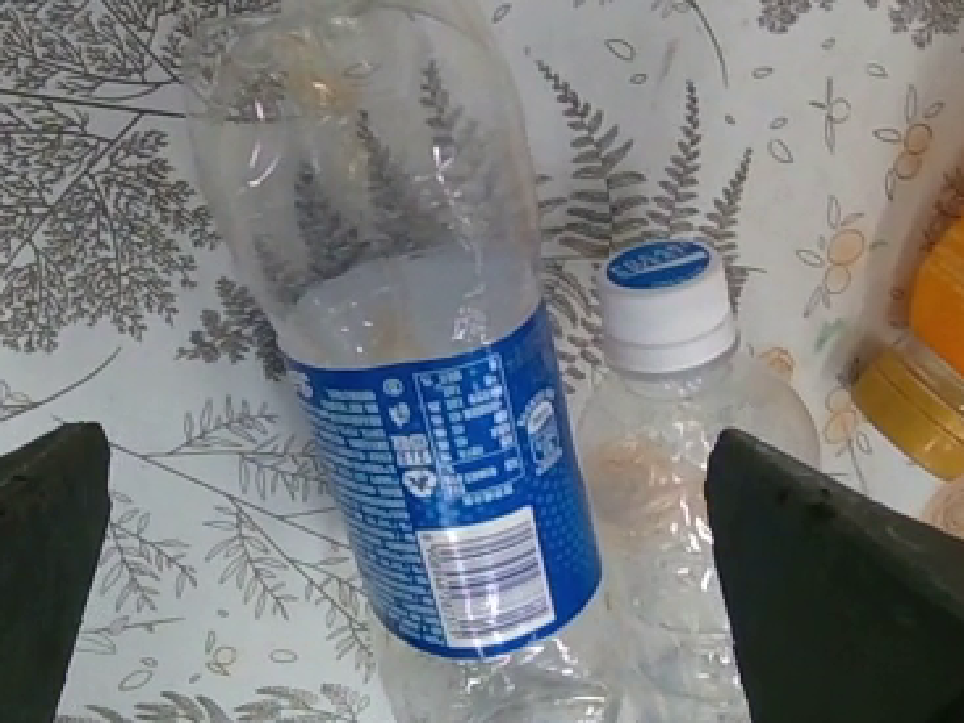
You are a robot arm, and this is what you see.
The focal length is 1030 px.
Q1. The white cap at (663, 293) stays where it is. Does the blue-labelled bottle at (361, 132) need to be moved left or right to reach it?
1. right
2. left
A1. 1.

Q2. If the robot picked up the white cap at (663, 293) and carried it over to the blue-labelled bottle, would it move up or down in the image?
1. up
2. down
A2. 1.

